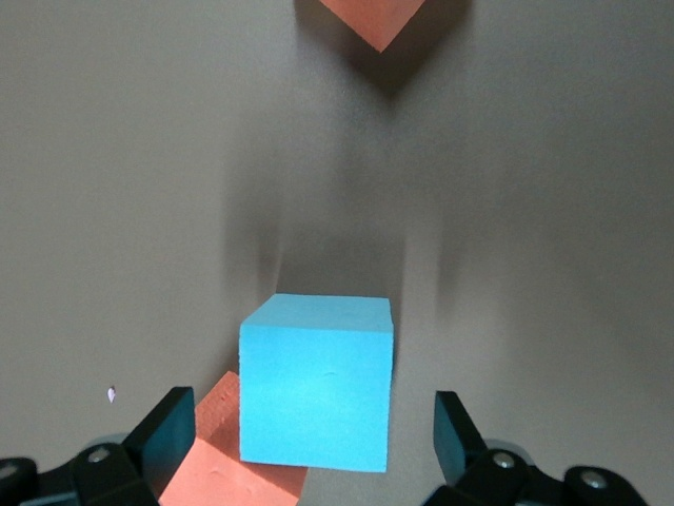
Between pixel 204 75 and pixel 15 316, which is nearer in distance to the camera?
pixel 204 75

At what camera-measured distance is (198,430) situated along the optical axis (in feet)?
0.578

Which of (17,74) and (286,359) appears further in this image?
(17,74)

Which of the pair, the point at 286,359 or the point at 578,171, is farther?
the point at 578,171

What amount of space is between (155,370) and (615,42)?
0.959 feet

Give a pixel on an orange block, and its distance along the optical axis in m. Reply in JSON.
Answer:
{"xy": [226, 465], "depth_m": 0.173}

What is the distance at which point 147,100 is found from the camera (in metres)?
0.215

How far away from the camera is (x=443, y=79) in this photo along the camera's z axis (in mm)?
200

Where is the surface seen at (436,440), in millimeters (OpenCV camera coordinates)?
(35, 66, 148)

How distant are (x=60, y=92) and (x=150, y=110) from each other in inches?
2.04

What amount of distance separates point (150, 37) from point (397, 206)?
0.513 feet

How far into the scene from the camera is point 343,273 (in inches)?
8.54

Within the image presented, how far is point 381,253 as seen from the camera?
8.41 inches

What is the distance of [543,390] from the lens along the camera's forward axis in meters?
0.214

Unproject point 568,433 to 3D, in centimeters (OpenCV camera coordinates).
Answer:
(12.1, 9.4, 21.5)

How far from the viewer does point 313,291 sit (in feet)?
0.721

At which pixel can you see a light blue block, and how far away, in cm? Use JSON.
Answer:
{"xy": [316, 395], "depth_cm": 16.4}

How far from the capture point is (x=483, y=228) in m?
0.207

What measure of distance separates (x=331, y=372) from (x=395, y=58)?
15.3 centimetres
